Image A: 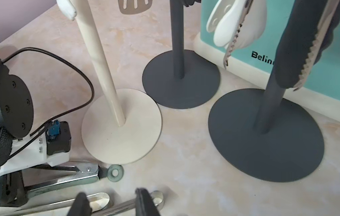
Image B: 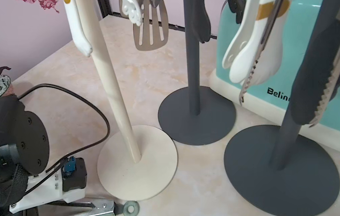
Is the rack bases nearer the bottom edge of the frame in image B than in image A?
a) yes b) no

a) yes

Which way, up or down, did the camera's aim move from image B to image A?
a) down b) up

a) down

